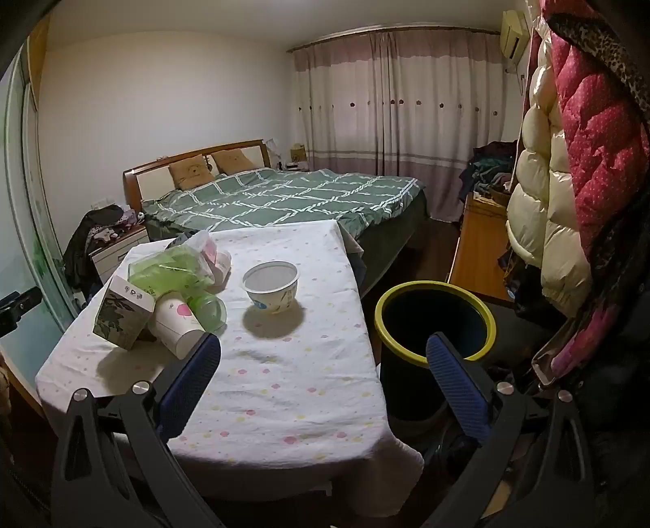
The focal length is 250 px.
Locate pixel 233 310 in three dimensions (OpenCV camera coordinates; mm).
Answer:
(-146, 73, 389)

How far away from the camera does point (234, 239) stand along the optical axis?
24.52 inches

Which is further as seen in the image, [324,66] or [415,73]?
[324,66]

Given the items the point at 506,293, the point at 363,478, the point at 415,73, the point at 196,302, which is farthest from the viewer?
the point at 415,73

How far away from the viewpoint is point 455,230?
261.3 cm

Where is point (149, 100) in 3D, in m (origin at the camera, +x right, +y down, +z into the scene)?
(-1.780, -1.705, 1.673)

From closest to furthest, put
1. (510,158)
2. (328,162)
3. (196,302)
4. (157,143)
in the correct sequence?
1. (196,302)
2. (510,158)
3. (157,143)
4. (328,162)

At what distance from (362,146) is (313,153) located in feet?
2.56

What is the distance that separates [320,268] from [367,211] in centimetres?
88.1

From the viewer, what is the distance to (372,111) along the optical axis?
2704 mm

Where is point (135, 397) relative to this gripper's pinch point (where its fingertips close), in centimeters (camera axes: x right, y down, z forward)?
(-6.0, 0.5, -7.5)

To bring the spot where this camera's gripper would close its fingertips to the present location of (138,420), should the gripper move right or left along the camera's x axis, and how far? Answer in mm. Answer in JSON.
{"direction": "left", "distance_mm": 53}

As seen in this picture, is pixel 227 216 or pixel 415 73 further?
pixel 415 73

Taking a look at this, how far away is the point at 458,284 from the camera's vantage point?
707 millimetres

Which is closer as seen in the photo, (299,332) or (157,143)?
(299,332)

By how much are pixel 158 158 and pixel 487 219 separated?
291.9 cm

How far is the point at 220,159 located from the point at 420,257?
237.9 cm

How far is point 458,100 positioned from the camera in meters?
2.07

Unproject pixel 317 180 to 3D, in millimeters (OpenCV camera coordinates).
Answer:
(-41, -779, 2201)

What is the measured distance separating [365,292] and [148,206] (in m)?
2.10

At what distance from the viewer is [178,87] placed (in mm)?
1879

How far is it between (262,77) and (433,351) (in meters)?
3.84

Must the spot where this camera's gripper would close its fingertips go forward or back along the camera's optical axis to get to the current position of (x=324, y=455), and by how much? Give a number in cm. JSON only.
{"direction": "forward", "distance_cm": 5.6}

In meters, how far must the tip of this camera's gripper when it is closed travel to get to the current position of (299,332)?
0.22

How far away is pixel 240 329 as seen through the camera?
34.7 cm

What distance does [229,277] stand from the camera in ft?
1.57

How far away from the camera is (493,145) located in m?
1.86
